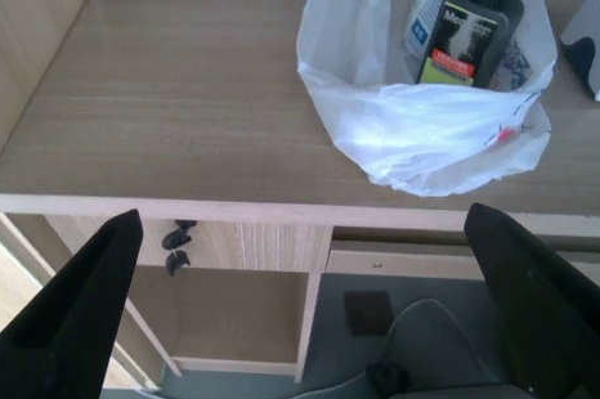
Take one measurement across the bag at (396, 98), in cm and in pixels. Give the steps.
Actual span ≈ 17.7 cm
Opposite edges: (312, 98), (537, 98)
Span in the image = 537 - 312 = 225 px
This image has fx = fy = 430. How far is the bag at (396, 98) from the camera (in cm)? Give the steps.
Depth = focal length × actual span / span in the image = 430 × 17.7 / 225 = 33.8 cm
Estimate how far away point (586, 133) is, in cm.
41.5
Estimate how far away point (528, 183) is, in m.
0.38
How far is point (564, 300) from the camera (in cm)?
8.8
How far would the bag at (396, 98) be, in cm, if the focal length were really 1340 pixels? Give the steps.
Depth = focal length × actual span / span in the image = 1340 × 17.7 / 225 = 105.4 cm
